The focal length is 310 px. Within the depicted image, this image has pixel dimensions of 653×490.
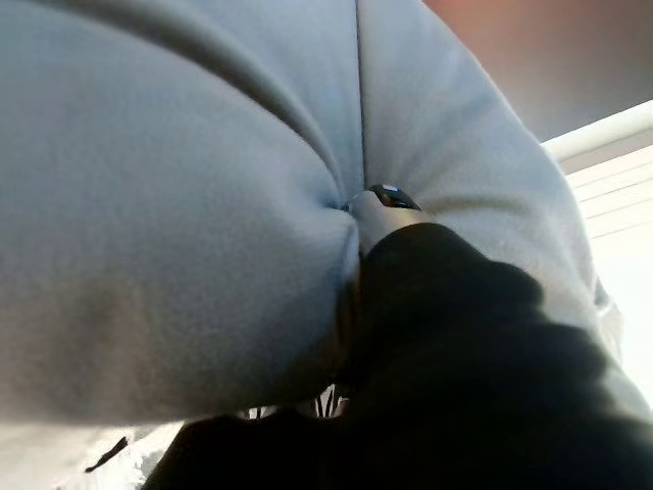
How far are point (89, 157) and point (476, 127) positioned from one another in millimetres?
107

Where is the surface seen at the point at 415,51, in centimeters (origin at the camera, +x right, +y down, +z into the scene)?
(3.2, -6.9, 11.0)

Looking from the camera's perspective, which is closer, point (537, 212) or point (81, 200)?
point (81, 200)

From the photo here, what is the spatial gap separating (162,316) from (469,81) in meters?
0.12

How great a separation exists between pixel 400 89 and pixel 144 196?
0.293 feet

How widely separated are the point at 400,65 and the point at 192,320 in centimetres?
10.5

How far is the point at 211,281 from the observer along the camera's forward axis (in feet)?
0.21

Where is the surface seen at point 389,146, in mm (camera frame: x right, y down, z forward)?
(22, -35, 107)

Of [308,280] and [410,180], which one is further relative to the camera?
[410,180]

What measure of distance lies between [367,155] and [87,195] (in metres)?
0.08

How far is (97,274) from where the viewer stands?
0.06m

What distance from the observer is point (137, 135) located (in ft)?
0.21

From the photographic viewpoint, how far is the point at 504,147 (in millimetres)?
100

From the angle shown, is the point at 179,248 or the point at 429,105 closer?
the point at 179,248

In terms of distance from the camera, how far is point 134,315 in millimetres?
63

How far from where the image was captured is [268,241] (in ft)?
0.22

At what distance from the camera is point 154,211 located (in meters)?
0.06

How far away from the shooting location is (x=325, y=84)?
0.10 metres

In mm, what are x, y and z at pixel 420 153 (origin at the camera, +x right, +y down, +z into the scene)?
(32, -32, 105)

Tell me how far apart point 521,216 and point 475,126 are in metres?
0.03

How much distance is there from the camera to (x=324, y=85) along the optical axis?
10.2 cm
